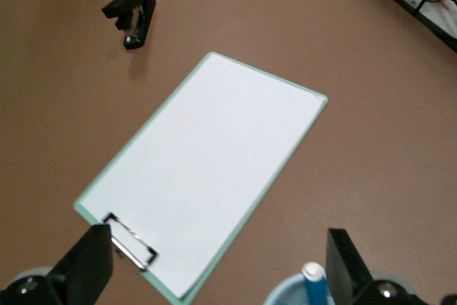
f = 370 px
Where's the blue marker at (314,276) relative to the claw, left or right? Tell me briefly.
right

From the fingertips, how far forward (along the gripper axis) is the blue marker at (314,276)? Use m. Roughly is fine. Tell me briefly.
About 0.09 m along the axis.

What is the up/down distance the TCP must travel in the tool frame to align with the blue marker at (314,276)? Use m. Roughly is fine. Tell me briefly.
Jog 0.08 m down.

